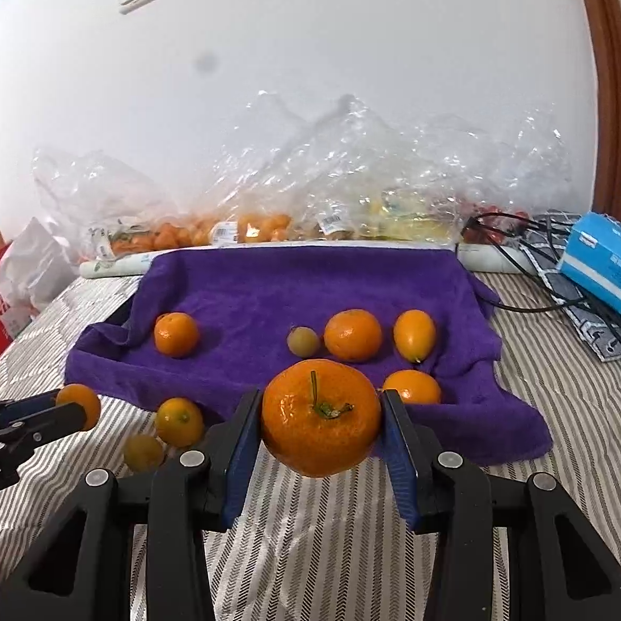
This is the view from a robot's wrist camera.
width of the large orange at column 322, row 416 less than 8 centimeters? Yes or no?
yes
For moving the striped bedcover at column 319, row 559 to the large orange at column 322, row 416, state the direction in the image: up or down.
up
